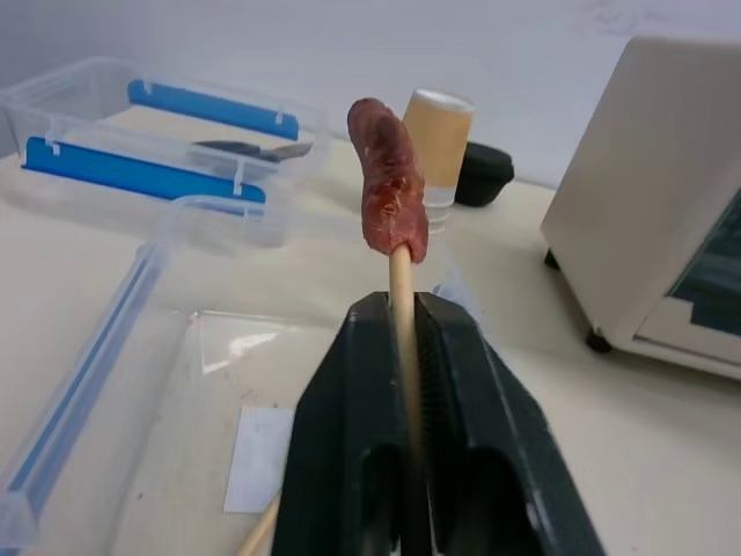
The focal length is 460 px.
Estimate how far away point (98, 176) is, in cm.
31.0
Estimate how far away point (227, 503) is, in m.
0.17
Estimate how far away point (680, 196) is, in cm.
24.0
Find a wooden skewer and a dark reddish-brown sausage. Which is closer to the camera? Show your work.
Wooden skewer: at (258, 535), depth ≈ 16.2 cm
Dark reddish-brown sausage: at (395, 219), depth ≈ 11.3 cm
Compare the depths: 11.3 < 16.2
Closer to the camera: dark reddish-brown sausage
